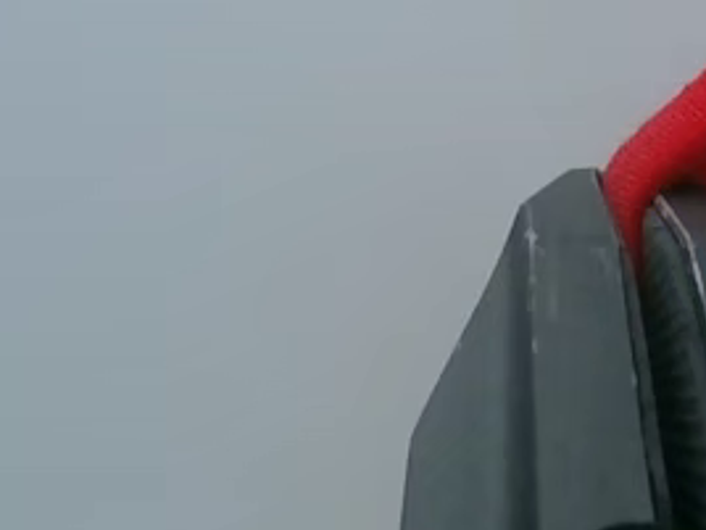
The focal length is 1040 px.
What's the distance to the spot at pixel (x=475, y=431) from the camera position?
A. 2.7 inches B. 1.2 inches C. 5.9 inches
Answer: A. 2.7 inches
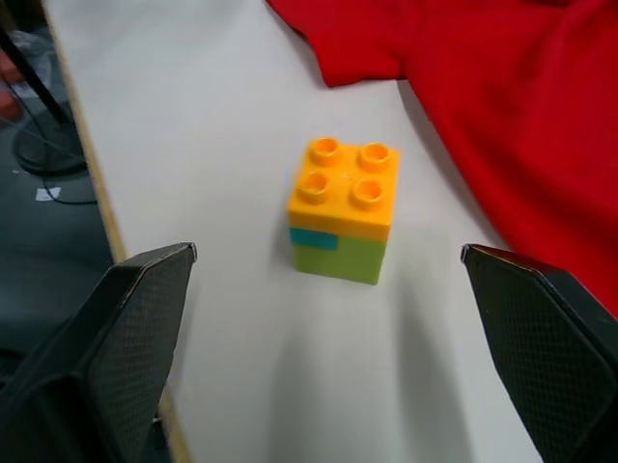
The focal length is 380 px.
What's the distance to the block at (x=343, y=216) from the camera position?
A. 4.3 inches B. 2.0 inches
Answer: A. 4.3 inches
